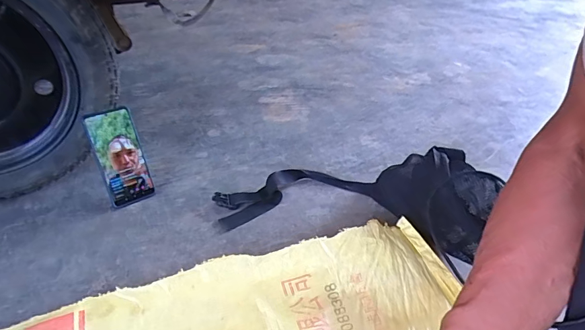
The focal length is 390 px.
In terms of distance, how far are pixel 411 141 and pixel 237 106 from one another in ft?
1.574

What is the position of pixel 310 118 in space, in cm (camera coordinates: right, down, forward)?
(4.8, -12.4, 104.8)

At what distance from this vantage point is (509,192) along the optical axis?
34.7cm

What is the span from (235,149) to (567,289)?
70.1cm

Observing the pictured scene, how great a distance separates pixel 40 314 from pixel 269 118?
658mm

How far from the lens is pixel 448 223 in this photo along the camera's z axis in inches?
25.10

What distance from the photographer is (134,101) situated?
107.7cm

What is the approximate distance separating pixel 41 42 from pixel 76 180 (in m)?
0.280

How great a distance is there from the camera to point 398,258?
0.619m

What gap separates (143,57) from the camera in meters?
1.353

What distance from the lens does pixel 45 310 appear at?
0.538 meters

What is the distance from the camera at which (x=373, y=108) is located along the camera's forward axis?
1.122m

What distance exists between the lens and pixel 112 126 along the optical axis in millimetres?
697

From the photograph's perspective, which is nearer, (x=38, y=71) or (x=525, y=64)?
(x=38, y=71)

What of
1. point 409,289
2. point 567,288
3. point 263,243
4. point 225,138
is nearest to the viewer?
point 567,288

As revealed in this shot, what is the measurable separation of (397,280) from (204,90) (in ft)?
2.613

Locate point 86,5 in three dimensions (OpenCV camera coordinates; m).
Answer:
(-0.323, -0.249, 0.608)

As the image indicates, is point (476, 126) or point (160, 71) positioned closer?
point (476, 126)

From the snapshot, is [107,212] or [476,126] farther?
[476,126]

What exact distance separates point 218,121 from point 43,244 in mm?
490

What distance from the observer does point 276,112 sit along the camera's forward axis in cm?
105.9

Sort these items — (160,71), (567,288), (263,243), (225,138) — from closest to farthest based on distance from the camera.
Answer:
1. (567,288)
2. (263,243)
3. (225,138)
4. (160,71)

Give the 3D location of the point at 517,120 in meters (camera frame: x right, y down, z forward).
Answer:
(0.657, -0.131, 1.135)
